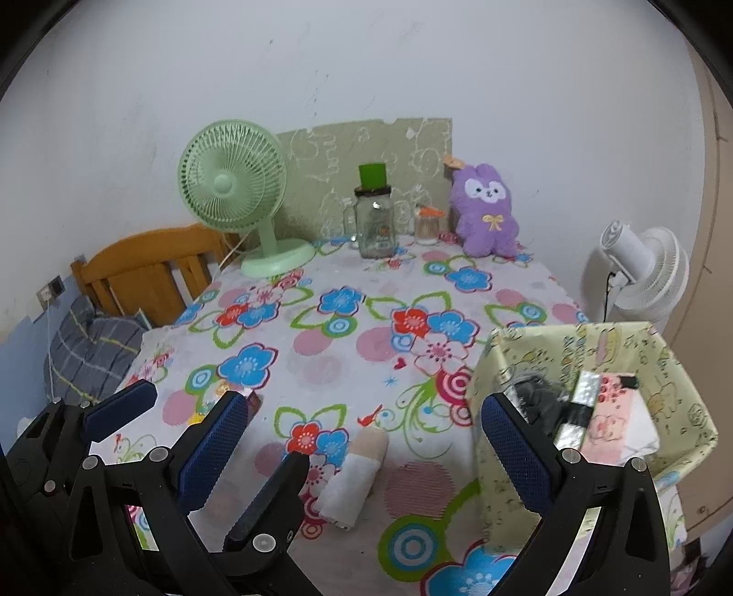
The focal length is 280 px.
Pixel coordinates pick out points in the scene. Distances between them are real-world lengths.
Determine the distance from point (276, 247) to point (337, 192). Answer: Close to 191 millimeters.
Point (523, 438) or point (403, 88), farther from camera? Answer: It would be point (403, 88).
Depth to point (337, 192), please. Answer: Maybe 613 millimeters.
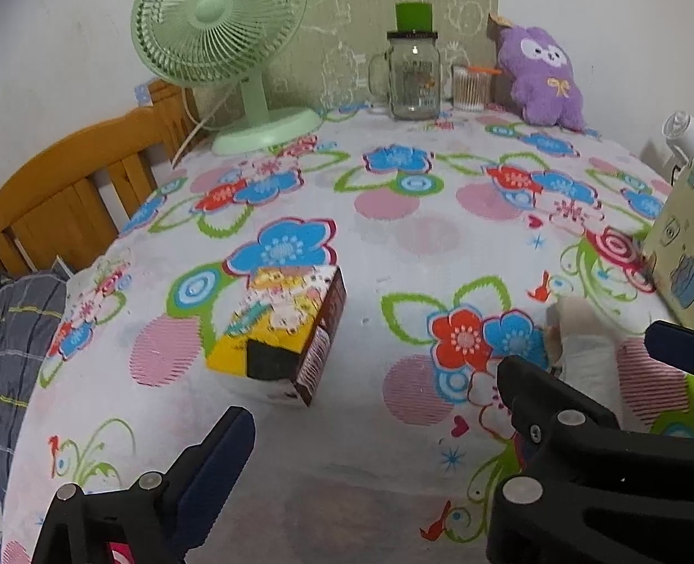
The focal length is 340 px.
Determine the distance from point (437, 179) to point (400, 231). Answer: Close to 92 millimeters.
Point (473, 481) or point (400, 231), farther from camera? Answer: It would be point (400, 231).
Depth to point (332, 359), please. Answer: Maybe 165 millimeters.
